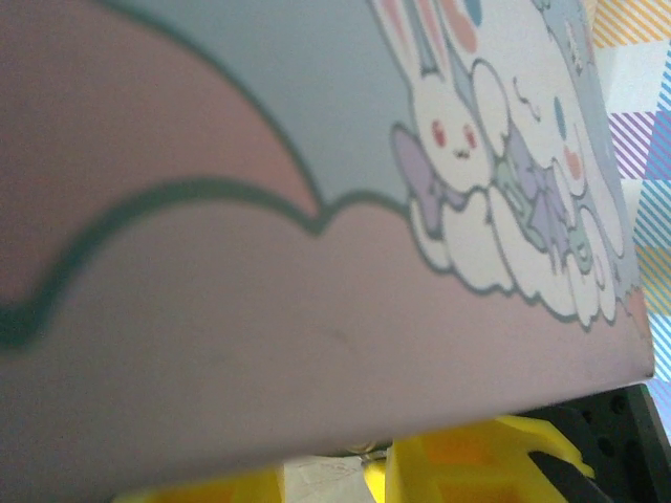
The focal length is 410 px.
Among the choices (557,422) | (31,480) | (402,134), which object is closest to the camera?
(31,480)

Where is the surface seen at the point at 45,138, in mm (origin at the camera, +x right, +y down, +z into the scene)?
(-24, -10, 35)

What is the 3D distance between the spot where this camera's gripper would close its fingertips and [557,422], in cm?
9.6

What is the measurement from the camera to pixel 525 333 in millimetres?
72

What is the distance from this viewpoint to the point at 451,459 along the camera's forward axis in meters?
0.06

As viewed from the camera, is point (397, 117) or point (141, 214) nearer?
point (141, 214)

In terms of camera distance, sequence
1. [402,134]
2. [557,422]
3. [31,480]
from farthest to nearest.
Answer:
1. [557,422]
2. [402,134]
3. [31,480]

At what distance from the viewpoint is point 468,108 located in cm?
7.4

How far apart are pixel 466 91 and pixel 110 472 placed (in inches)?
3.00

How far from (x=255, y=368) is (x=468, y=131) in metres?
0.06

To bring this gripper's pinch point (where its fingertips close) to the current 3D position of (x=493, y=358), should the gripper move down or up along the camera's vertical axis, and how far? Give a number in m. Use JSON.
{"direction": "up", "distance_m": 0.018}

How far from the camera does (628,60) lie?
1.794 feet

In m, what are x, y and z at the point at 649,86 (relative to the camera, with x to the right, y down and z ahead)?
(0.420, -0.219, 0.535)

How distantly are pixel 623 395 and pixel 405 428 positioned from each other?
5.55 inches

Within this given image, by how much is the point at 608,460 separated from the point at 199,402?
0.514 ft

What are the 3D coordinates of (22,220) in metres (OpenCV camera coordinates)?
(-0.025, -0.003, 0.033)

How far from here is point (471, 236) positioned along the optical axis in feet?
0.22

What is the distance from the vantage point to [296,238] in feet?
0.15

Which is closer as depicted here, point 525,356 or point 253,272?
point 253,272

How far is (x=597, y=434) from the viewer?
0.478 feet

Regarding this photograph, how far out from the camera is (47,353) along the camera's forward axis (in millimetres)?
32

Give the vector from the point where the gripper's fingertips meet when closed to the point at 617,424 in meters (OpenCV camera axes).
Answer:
(0.101, 0.026, 0.052)

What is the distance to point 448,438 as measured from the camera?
66 millimetres

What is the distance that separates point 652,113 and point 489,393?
651mm

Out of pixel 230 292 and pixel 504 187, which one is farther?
pixel 504 187

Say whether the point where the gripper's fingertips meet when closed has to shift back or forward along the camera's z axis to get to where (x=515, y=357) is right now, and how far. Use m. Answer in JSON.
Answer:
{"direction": "back", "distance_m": 0.024}

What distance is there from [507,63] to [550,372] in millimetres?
64
